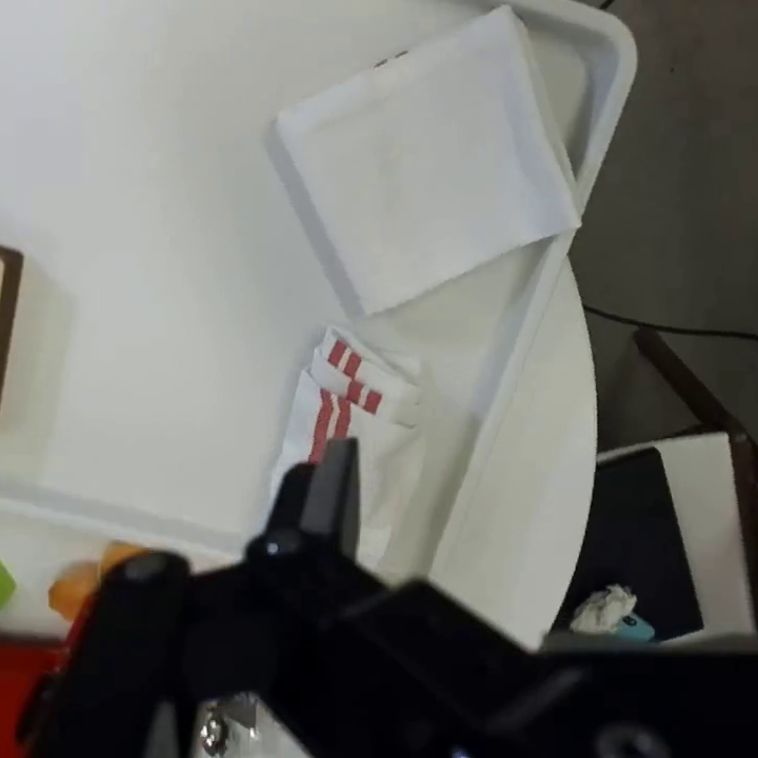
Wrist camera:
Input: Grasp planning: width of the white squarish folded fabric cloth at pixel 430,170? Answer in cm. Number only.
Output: 17.8
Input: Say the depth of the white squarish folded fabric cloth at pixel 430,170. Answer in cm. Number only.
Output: 51.2
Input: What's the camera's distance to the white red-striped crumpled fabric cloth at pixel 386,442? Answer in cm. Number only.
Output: 55.9
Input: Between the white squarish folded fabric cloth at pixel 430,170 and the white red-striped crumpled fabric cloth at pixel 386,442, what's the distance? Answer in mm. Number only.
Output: 193
